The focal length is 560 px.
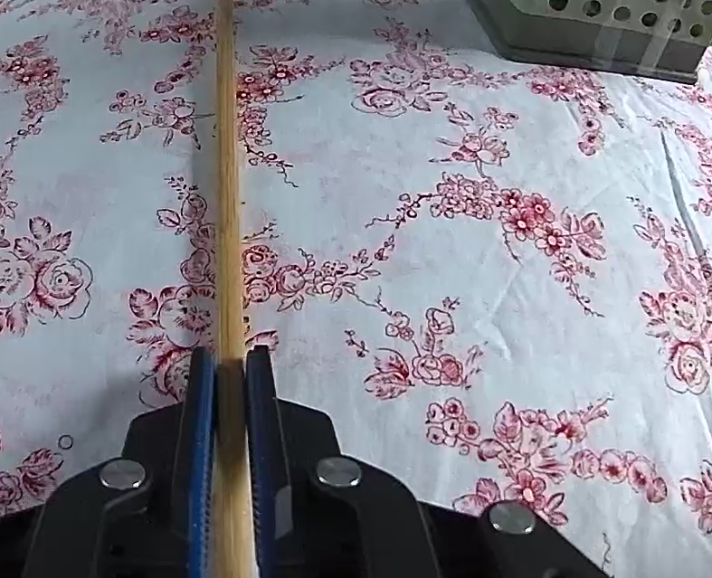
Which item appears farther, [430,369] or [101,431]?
[430,369]

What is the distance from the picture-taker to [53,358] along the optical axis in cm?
12.2

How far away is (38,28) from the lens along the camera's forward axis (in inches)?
7.63

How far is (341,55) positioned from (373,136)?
47mm

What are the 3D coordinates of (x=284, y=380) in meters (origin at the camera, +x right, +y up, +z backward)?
(-0.016, -0.022, -0.130)

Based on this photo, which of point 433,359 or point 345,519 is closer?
point 345,519

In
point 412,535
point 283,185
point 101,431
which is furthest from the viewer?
point 283,185

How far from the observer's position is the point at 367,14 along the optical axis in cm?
22.5

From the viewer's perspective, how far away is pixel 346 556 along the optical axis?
0.071 m

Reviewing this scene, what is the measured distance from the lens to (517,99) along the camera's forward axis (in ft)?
0.675

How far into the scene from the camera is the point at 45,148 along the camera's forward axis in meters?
0.158

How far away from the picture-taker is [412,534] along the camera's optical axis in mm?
69

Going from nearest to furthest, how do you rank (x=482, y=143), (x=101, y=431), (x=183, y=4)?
(x=101, y=431)
(x=482, y=143)
(x=183, y=4)

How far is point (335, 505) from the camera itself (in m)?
0.075

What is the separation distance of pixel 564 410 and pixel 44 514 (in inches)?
4.77

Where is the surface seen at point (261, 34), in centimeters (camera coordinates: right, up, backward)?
(-3.5, 10.2, -20.5)

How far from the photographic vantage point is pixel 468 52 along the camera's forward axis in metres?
0.219

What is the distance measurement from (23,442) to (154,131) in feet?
0.353

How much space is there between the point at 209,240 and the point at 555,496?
11.3 cm

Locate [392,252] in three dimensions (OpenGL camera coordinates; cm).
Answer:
(1.0, 1.0, -15.6)

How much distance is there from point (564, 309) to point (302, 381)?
0.254ft

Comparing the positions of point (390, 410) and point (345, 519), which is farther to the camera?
point (390, 410)

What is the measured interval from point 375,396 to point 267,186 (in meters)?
0.071
